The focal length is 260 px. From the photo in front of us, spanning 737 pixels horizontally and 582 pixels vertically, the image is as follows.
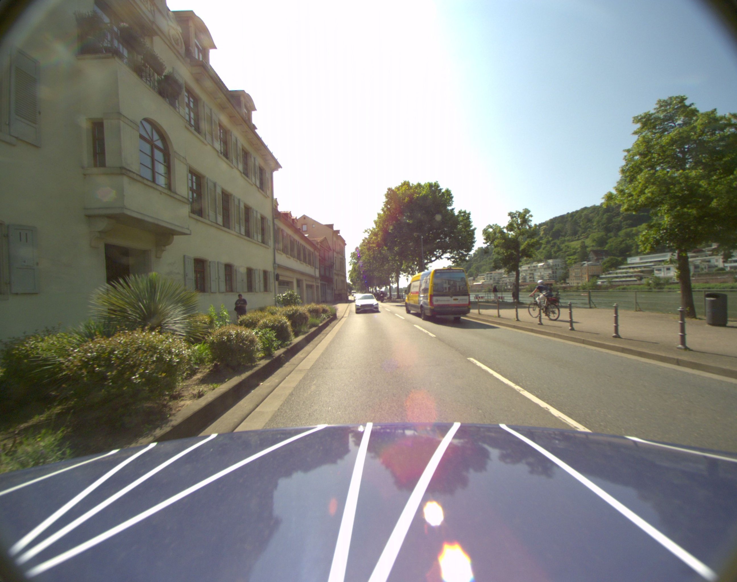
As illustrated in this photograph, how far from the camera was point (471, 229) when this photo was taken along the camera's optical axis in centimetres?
3114

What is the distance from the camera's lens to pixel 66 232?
6.36 metres

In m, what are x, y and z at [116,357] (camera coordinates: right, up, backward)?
(-2.62, -0.65, -2.67)

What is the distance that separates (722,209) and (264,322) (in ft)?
45.1

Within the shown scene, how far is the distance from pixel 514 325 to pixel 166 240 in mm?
13421

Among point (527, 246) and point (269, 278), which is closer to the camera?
point (269, 278)

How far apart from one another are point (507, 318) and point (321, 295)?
93.8ft

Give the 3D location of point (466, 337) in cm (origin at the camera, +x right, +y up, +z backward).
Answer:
(332, -151, -892)

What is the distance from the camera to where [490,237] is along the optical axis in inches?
855

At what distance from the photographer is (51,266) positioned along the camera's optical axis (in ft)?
19.8

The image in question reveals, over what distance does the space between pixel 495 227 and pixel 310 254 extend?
2010 cm

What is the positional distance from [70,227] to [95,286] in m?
1.55

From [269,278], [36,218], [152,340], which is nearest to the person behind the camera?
[152,340]

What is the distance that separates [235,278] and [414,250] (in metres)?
21.0

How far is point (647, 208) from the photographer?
973 centimetres

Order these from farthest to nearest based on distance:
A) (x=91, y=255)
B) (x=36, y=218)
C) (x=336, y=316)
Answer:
(x=336, y=316) → (x=91, y=255) → (x=36, y=218)

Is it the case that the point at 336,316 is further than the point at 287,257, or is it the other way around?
the point at 287,257

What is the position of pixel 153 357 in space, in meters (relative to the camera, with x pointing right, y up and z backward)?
(-2.45, -0.72, -2.92)

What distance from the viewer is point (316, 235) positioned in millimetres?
51546

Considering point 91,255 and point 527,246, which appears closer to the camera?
point 91,255

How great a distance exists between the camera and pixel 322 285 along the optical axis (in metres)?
42.5

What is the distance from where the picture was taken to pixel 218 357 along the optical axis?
426cm

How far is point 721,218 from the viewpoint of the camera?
765cm
